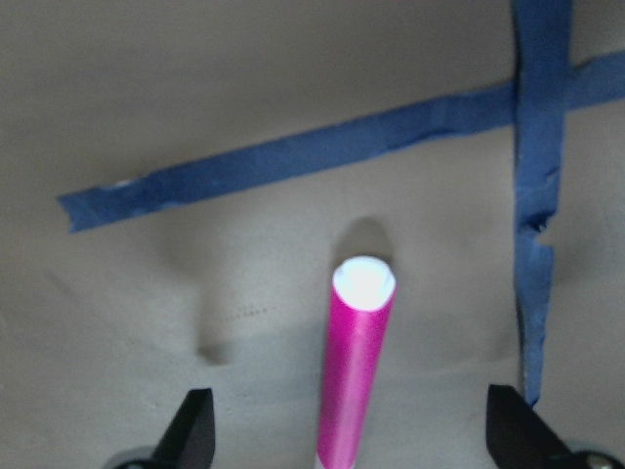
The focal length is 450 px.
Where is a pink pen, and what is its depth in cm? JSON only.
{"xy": [363, 282], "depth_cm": 10.7}
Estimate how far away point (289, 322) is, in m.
0.13
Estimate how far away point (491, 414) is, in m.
0.14
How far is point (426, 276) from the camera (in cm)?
11.9
